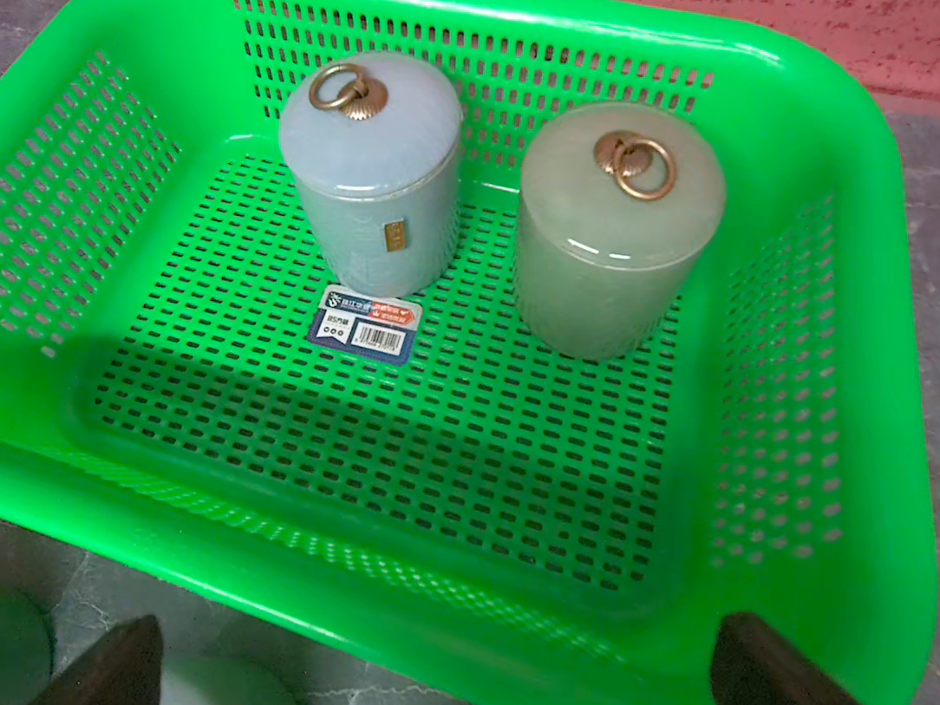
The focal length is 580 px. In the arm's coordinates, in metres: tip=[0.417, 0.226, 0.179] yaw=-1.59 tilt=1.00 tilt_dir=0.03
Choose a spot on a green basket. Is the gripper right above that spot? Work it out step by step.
Green basket: pixel (509, 517)
Spot straight below the gripper: (448, 668)
Gap right in the image ≈ 0.023 m
Gap up in the image ≈ 0.058 m
Image right, in the arm's axes = (cos(yaw), sin(yaw)) = (cos(-1.59), sin(-1.59)) = (-0.019, -1.000)
Image up, in the arm's axes = (-sin(yaw), cos(yaw)) = (1.000, -0.019)
Move = gap right × image right + gap up × image up = 0.023 × (-0.019, -1.000) + 0.058 × (1.000, -0.019) = (0.058, -0.024) m
Goal = tip + move = (0.417, 0.226) + (0.058, -0.024) = (0.475, 0.202) m
Distance to move = √(0.058² + (-0.024)²) = 0.063 m
Lined up (within 0.02 m)? 0.063 ≥ 0.02, so no
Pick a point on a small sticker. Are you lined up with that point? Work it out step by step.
Small sticker: pixel (364, 325)
Spot straight below the gripper: (448, 668)
Gap right in the image ≈ -0.047 m
Gap up in the image ≈ 0.149 m
Image right, in the arm's axes = (cos(yaw), sin(yaw)) = (cos(-1.59), sin(-1.59)) = (-0.019, -1.000)
Image up, in the arm's axes = (-sin(yaw), cos(yaw)) = (1.000, -0.019)
Move = gap right × image right + gap up × image up = -0.047 × (-0.019, -1.000) + 0.149 × (1.000, -0.019) = (0.150, 0.044) m
Goal = tip + move = (0.417, 0.226) + (0.150, 0.044) = (0.567, 0.270) m
Distance to move = √(0.150² + 0.044²) = 0.156 m
Lined up (within 0.02 m)? 0.156 ≥ 0.02, so no
